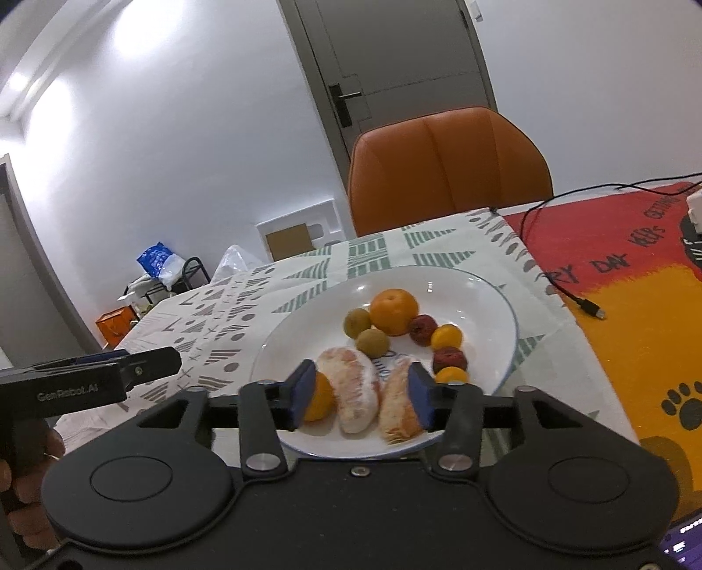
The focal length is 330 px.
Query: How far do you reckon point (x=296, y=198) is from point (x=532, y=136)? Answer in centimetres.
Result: 124.0 cm
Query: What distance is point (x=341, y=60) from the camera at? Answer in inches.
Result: 52.7 in
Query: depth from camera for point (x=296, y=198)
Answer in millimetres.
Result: 1721 mm
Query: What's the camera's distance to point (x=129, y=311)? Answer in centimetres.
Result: 207.0 cm
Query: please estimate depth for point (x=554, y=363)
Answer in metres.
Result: 0.206 m
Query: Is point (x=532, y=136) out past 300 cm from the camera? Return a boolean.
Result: false
